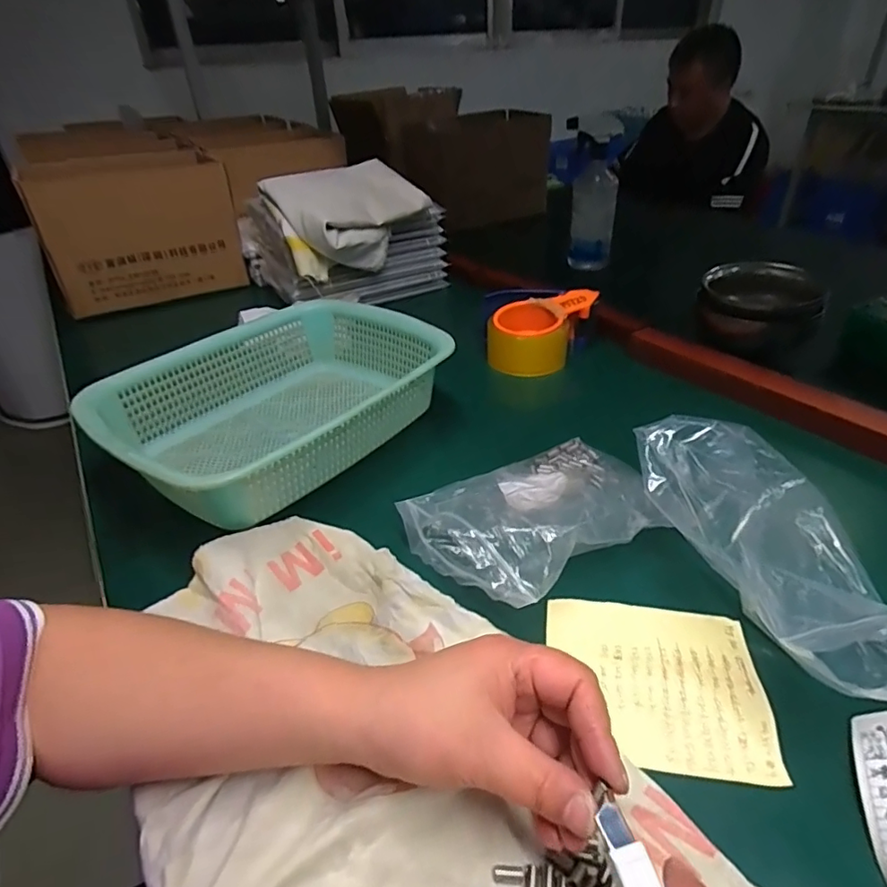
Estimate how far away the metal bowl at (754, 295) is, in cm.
63.4
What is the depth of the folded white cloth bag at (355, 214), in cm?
79.0
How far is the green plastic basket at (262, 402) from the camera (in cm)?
51.6
